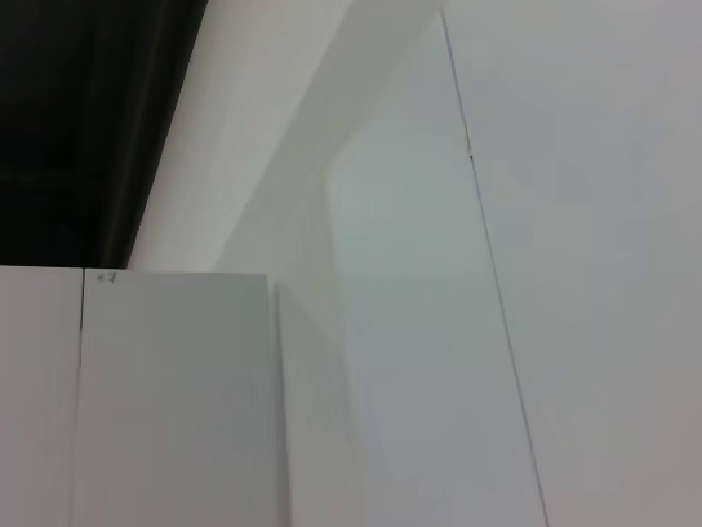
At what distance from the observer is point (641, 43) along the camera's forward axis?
0.626 meters

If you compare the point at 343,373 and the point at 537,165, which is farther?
the point at 343,373

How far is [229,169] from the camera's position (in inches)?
75.99

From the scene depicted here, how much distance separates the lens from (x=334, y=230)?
122.6 centimetres

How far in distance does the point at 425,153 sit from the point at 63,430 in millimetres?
768

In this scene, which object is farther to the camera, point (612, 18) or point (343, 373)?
point (343, 373)

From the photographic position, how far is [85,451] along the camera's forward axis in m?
1.290

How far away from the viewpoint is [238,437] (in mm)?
1373

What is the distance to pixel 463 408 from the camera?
819mm

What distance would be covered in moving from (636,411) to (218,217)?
151.5 cm

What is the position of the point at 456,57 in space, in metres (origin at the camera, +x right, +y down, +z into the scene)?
(0.121, -0.238, 0.902)

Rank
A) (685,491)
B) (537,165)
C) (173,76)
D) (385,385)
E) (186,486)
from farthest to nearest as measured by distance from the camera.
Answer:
(173,76) > (186,486) > (385,385) > (537,165) > (685,491)

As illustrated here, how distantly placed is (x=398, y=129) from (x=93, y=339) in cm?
68.3

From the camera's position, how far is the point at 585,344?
0.653 m

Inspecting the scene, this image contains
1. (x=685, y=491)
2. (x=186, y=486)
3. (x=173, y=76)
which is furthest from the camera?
(x=173, y=76)

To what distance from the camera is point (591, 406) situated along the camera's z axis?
640mm

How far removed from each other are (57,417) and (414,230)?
713 millimetres

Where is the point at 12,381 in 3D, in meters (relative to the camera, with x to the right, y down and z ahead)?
(-0.550, 0.192, 1.302)

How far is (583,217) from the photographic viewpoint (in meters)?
0.669

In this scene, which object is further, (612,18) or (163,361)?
(163,361)

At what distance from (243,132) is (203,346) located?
619mm

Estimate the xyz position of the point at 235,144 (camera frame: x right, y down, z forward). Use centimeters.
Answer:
(-27.8, -28.8, 189.8)

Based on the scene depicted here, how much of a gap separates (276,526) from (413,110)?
2.451 ft
